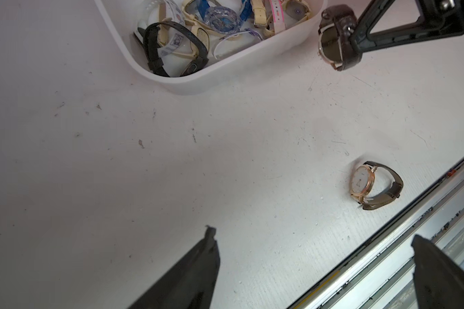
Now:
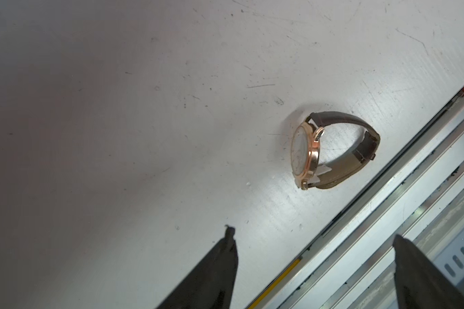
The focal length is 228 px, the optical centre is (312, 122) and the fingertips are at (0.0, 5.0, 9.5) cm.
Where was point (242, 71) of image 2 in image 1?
[330, 132]
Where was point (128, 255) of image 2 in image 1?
[241, 227]
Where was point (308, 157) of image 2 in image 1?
[366, 184]
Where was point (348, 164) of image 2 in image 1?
[383, 198]
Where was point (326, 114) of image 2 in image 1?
[375, 162]
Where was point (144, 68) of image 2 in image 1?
[283, 119]
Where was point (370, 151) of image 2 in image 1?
[397, 192]
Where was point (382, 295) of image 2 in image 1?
out of view
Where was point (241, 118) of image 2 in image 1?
[325, 157]
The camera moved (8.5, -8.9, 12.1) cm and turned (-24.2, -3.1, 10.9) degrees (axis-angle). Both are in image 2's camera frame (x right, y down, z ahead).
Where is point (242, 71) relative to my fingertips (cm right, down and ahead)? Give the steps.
Match in image 1: (330, 132)
Lens distortion: small
With the camera's turn undone = (330, 132) rotated by (24.2, 3.1, -10.9) degrees = (336, 26)
Shift in x = 336 - 242 = 94 px
Pixels from centre = 336 - 312 = 24 px
Depth = (focal length * move right - pixels from centre * move ahead) / shift = (228 * 8.5 - 24 * 12.1) / 94 = (1938 - 290.4) / 94 = 1647.6 / 94 = 17.5 cm
Right of the camera ≈ -5.4 cm
Down from the camera ≈ -3.7 cm
From the fingertips = (right, down, depth) - fingertips = (-5.4, -3.7, 17.5) - (0.0, 5.0, 9.5) = (-5.4, -8.7, 8.0) cm
Between the fingers? no
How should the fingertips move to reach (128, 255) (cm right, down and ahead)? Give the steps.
Match in image 1: (241, 227)
Lens distortion: small
With the camera's turn undone = (241, 227) rotated by (24.2, 3.1, -10.9) degrees = (271, 133)
Shift in x = 271 - 128 = 143 px
Pixels from centre = 271 - 312 = -41 px
Depth = (focal length * move right - pixels from centre * move ahead) / shift = (228 * 8.5 - (-41) * 12.1) / 143 = (1938 - (-496.1)) / 143 = 2434.1 / 143 = 17.0 cm
Right of the camera ≈ -13.7 cm
Down from the camera ≈ 9.2 cm
From the fingertips = (right, down, depth) - fingertips = (-13.7, 9.2, 17.0) - (0.0, 5.0, 9.5) = (-13.7, 4.2, 7.5) cm
Between the fingers? no
